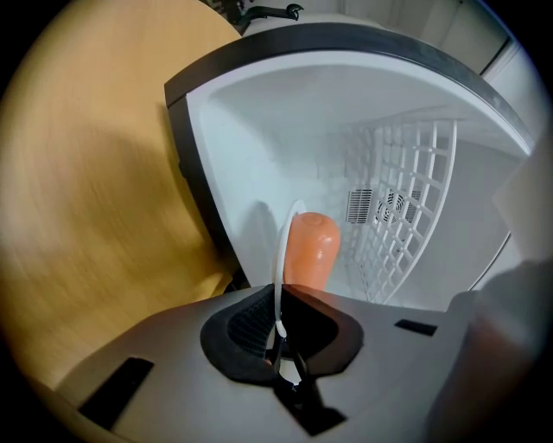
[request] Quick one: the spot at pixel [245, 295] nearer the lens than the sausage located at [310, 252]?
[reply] Yes.
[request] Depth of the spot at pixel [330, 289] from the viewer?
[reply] About 29.2 centimeters.
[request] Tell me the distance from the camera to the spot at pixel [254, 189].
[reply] About 13.4 centimeters.
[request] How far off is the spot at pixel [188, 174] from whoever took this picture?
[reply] About 8.9 centimeters.
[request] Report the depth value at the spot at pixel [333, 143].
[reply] About 21.5 centimeters.
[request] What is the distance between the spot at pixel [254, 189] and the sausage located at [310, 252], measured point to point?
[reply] About 8.4 centimeters.
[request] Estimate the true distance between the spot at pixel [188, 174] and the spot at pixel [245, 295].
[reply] About 10.3 centimeters.
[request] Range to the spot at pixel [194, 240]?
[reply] About 12.1 centimeters.
